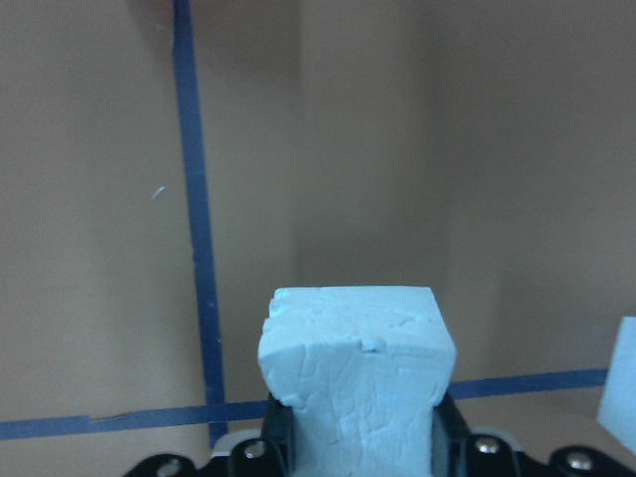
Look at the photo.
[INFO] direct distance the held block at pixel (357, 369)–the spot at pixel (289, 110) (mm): 131
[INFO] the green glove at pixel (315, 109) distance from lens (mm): not in this picture
